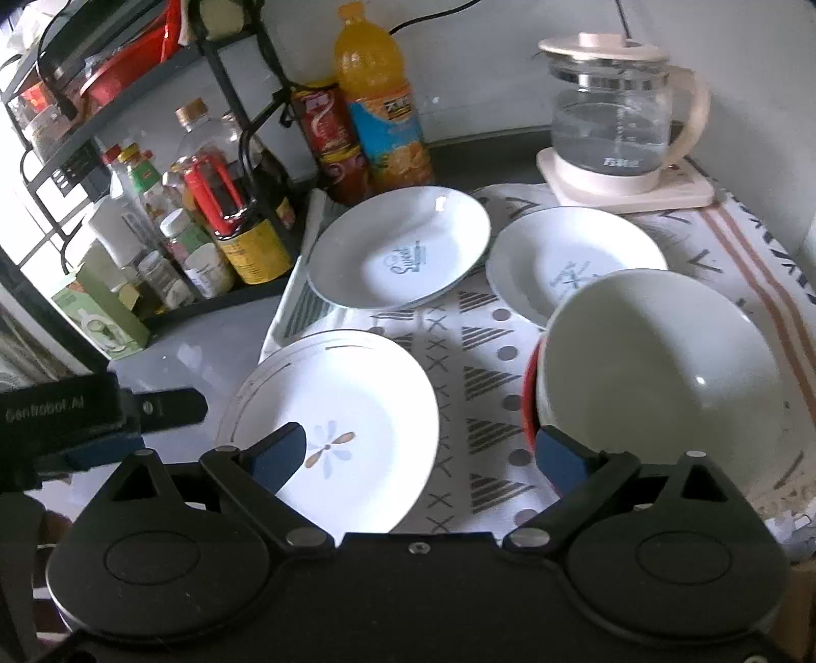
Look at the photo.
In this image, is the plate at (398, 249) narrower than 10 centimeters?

No

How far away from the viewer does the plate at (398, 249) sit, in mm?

About 432 millimeters

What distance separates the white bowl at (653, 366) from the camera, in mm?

About 228 millimeters

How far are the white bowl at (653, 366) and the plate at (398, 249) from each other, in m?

About 0.302 meters

